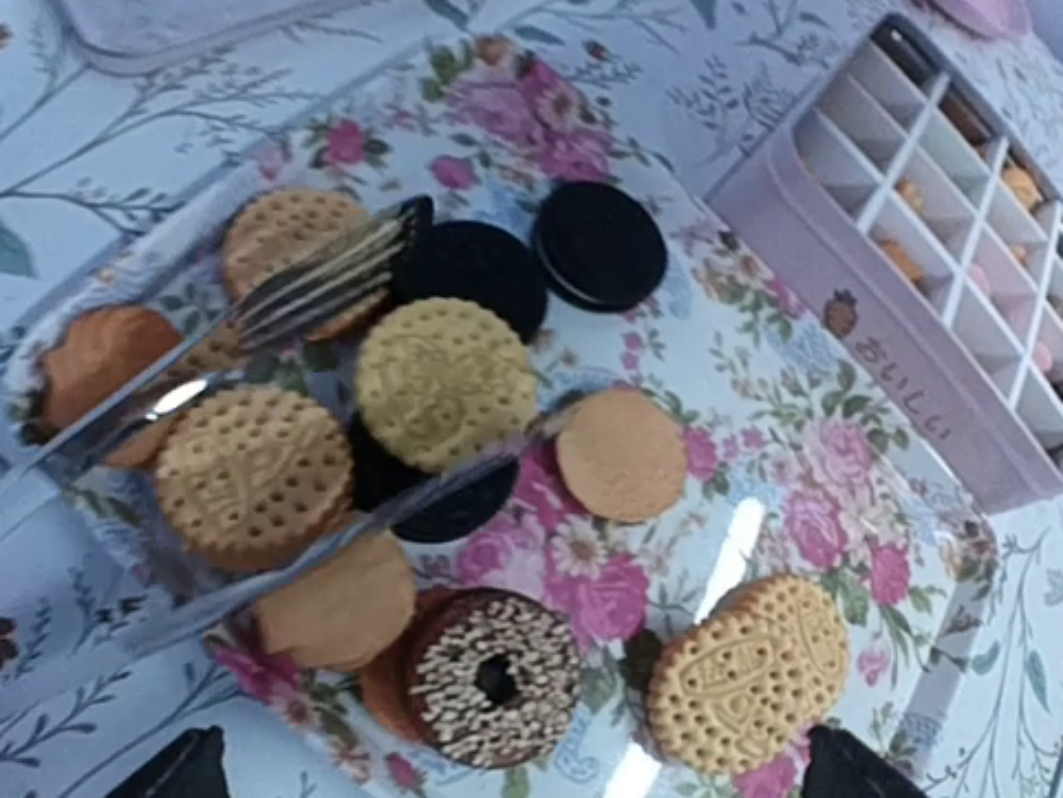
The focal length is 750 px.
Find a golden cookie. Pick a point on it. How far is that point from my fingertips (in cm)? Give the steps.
Where the fingertips would meet: at (516, 777), depth ≈ 9.4 cm
Golden cookie: at (448, 386), depth ≈ 19.0 cm
Forward = object depth − fingertip depth = 19.0 − 9.4 = 9.6 cm
Right of the fingertips ≈ -1.7 cm
Down from the fingertips ≈ -5.5 cm
Distance = √(forward² + right² + down²) = √(9.6² + (-1.7)² + (-5.5)²) = 11.2 cm
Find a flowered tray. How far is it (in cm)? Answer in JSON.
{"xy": [812, 479], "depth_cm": 25.1}
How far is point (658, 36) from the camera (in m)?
0.312
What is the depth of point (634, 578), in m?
0.213
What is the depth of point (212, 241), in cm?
20.1
